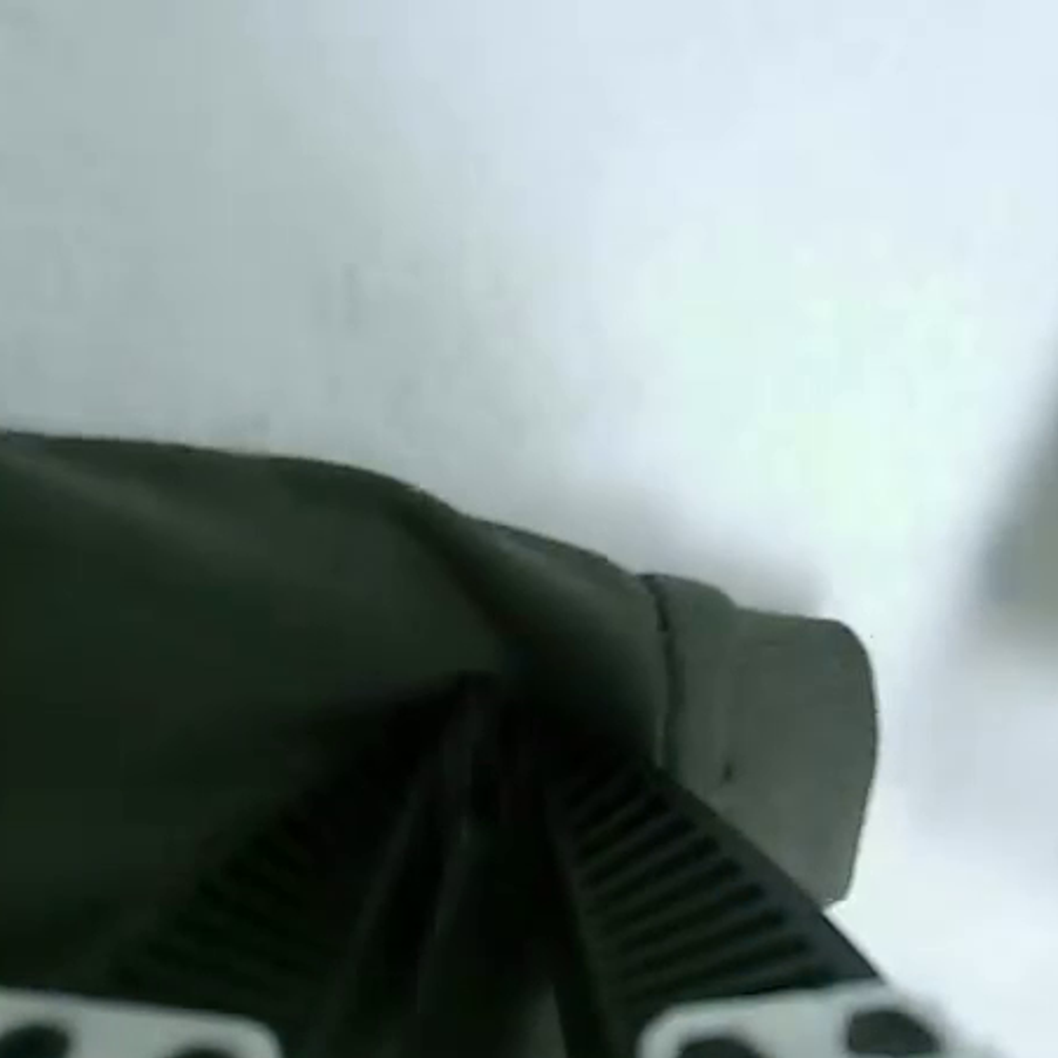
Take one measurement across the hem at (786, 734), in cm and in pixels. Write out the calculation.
True span ≈ 2.5 cm
Edge pixels: (666, 749), (876, 723)
Span in pixels = √((876 - 666)² + (749 - 723)²) = 212 px
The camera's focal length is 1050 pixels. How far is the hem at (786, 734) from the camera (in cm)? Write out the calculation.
Distance from the camera = focal length · true span / span in pixels = 1050 · 2.5 / 212 = 12.4 cm
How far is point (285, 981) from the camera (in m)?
0.084
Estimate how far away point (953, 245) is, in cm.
11.0
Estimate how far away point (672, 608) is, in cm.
11.3
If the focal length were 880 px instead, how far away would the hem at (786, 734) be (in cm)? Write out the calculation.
Distance from the camera = focal length · true span / span in pixels = 880 · 2.5 / 212 = 10.4 cm
